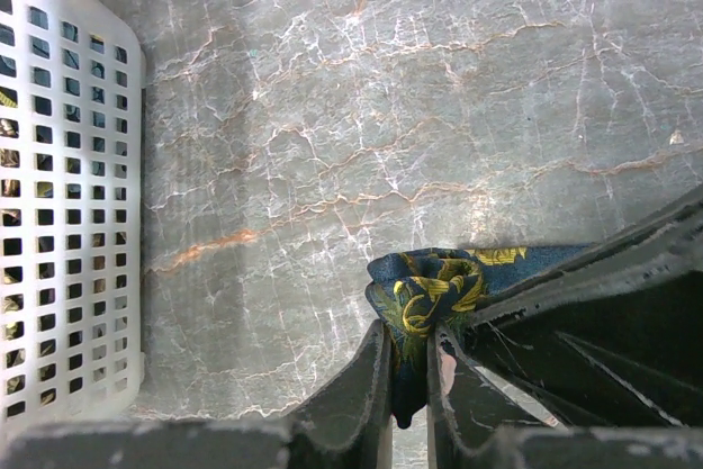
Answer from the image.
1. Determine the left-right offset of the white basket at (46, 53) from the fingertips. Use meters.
Left 0.135 meters
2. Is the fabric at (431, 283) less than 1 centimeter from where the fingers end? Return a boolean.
False
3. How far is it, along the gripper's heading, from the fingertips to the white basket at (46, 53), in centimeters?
9.6 centimeters
